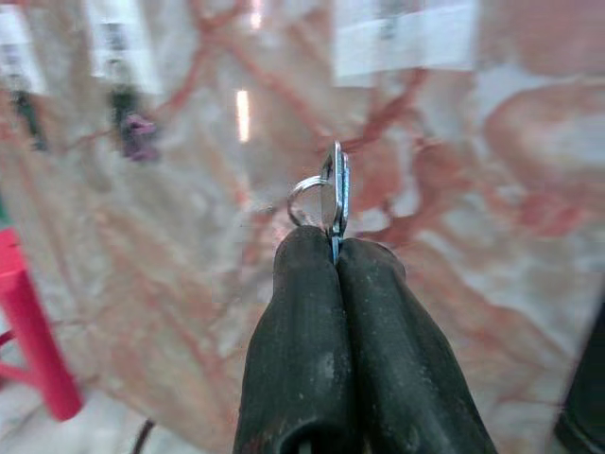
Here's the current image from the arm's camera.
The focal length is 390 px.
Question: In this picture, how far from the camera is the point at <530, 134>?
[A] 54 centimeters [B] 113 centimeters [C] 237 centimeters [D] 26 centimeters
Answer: D

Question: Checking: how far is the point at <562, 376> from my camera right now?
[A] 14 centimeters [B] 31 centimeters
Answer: B

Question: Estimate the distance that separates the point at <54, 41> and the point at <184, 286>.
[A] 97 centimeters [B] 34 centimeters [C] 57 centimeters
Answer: B

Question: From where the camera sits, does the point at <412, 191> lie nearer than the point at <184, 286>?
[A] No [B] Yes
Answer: B

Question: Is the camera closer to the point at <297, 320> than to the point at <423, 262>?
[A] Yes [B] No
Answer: A

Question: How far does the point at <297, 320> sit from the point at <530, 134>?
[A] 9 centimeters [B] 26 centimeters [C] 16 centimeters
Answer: B

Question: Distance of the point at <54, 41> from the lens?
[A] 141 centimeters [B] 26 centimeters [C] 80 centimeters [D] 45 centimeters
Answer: D

